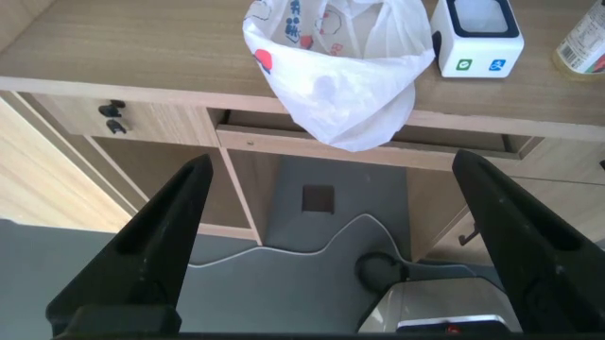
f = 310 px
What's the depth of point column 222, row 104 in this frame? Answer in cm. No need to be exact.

44 centimeters, roughly.

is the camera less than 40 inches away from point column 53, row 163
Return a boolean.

True

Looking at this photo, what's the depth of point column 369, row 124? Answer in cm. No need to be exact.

Maybe 38 centimeters.

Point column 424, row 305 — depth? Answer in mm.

Close to 737 millimeters.

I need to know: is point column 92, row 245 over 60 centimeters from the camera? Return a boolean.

True

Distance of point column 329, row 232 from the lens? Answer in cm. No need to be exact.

I'd estimate 106 centimeters.

